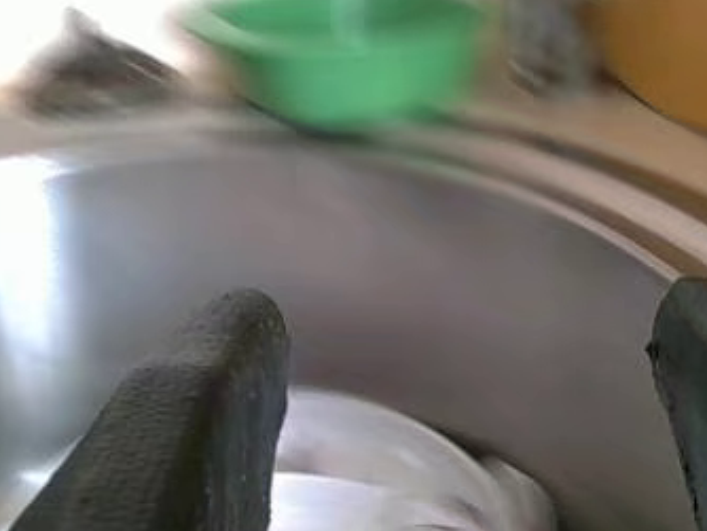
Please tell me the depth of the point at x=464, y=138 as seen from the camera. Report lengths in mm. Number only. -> 399
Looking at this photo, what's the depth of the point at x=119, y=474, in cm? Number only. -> 6.5
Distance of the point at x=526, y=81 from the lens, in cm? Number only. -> 44.0
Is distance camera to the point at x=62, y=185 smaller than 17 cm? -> no
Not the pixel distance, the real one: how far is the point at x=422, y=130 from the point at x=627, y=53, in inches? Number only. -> 4.3
